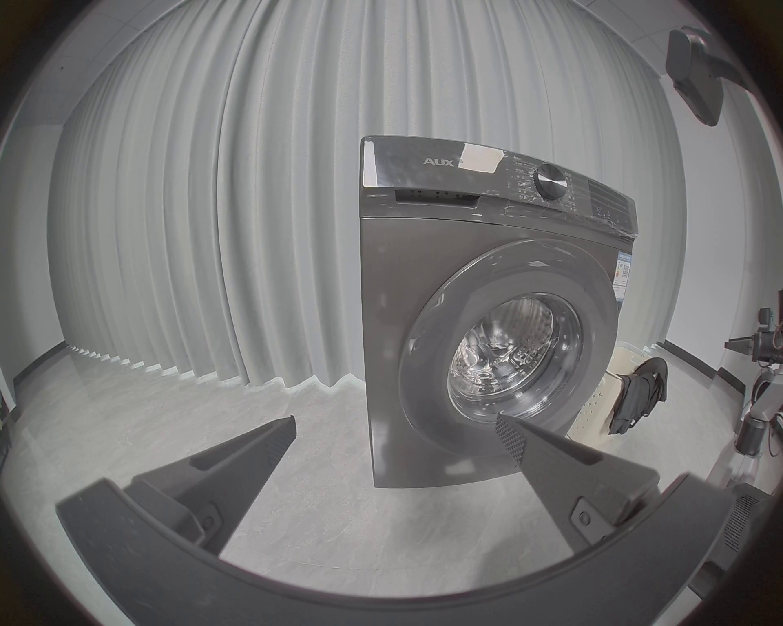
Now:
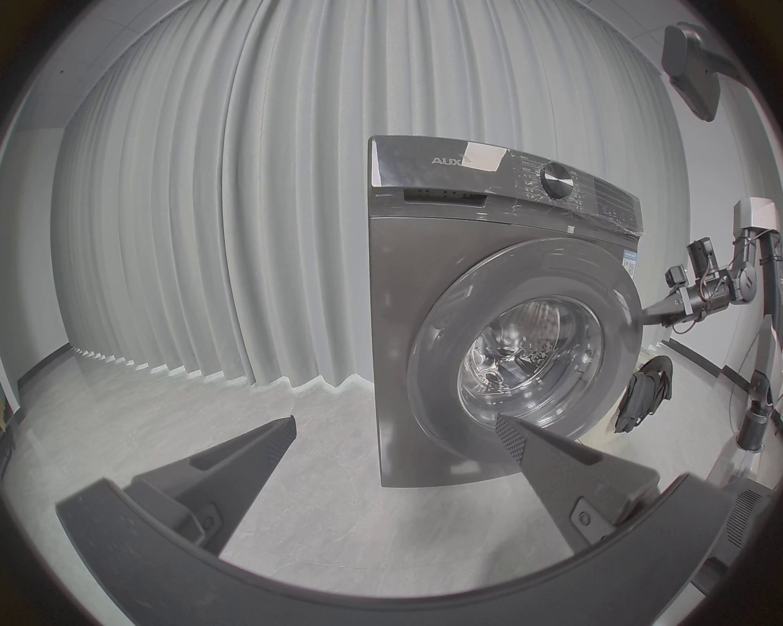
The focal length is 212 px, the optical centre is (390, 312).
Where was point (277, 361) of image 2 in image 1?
[271, 361]
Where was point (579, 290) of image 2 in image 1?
[571, 291]
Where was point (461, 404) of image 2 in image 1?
[452, 405]
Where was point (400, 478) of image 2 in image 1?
[393, 478]
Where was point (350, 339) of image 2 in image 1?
[344, 339]
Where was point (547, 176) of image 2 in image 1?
[540, 177]
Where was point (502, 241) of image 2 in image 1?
[494, 242]
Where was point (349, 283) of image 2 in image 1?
[343, 283]
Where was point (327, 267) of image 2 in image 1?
[321, 267]
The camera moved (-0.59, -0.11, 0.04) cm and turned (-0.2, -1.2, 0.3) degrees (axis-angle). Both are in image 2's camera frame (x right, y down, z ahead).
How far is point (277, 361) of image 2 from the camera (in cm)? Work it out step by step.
In image 1: (271, 361)
Lens distortion: too large to triangulate
Depth ~ 99.6 cm
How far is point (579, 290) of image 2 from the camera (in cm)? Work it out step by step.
In image 1: (571, 291)
Lens distortion: too large to triangulate
Depth ~ 29.2 cm
